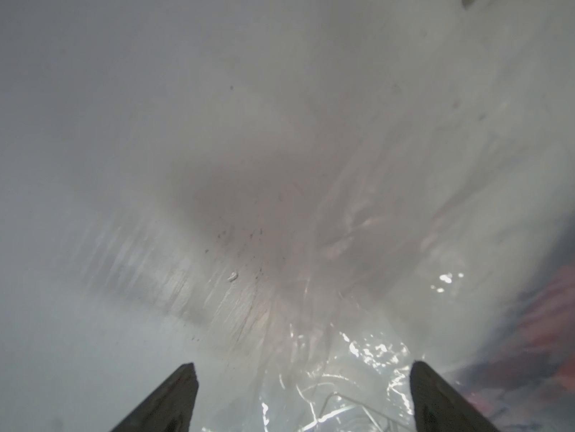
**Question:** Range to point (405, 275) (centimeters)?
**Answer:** 12.7 cm.

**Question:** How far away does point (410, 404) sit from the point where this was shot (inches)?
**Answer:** Depth: 5.6 in.

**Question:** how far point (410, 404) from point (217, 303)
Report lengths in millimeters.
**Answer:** Just about 127 mm.

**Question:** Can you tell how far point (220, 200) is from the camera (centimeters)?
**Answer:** 10.2 cm or so.

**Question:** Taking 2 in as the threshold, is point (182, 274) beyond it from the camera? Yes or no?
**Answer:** Yes

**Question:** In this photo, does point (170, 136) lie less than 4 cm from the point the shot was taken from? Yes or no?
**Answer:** No

